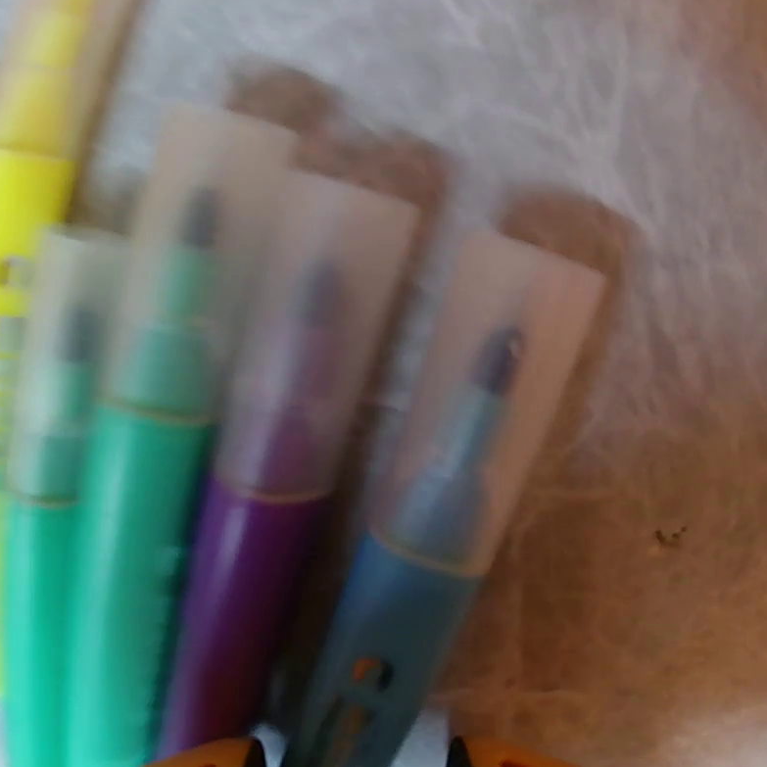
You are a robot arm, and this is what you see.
**Question:** To get the dark-blue pen at (381, 625) to the frosted cap at (490, 400), which way does it have to go in the frame: down or up?
1. up
2. down
**Answer:** 1.

**Question:** Based on the image, should the gripper go left or right to approach the frosted cap at (490, 400)?
1. right
2. left
**Answer:** 1.

